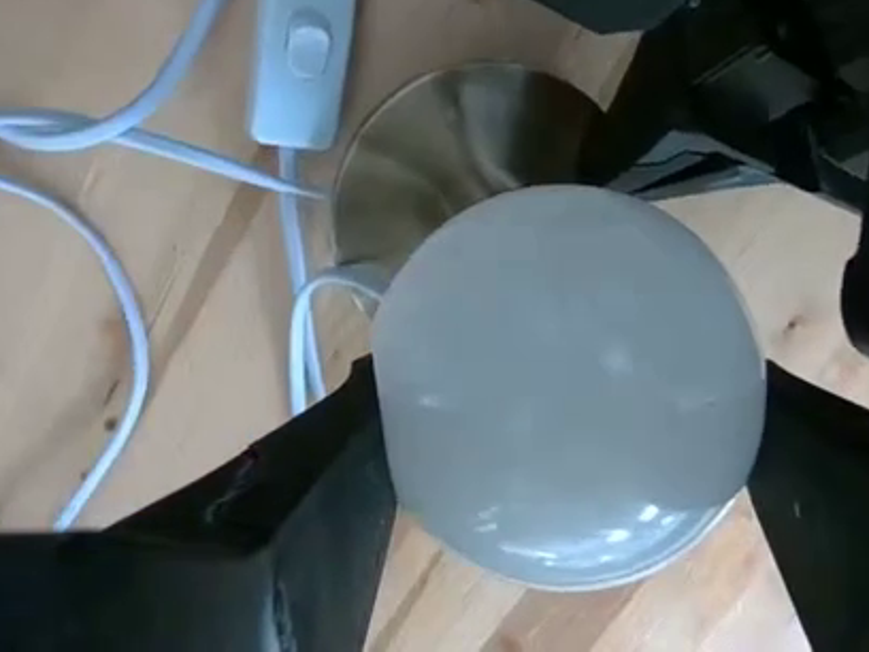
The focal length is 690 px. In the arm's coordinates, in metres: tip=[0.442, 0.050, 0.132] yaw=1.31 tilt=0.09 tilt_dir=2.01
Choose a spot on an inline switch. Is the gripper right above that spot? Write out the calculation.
Inline switch: pixel (301, 64)
Where the gripper would land: (570, 388)
Error right in the picture ≈ -0.064 m
Error up in the picture ≈ 0.048 m
Picture right, in the arm's axes = (cos(yaw), sin(yaw)) = (cos(1.31), sin(1.31)) = (0.258, 0.966)
Picture up, in the arm's axes = (-sin(yaw), cos(yaw)) = (-0.966, 0.258)
Move = error right * picture right + error up * picture up = -0.064 * (0.258, 0.966) + 0.048 * (-0.966, 0.258) = (-0.063, -0.049) m
Goal = tip + move = (0.442, 0.050) + (-0.063, -0.049) = (0.379, 0.001) m
Length of the move = sqrt((-0.063)^2 + (-0.049)^2) = 0.080 m
Lined up (within 0.02 m)? 0.080 >= 0.02, so no
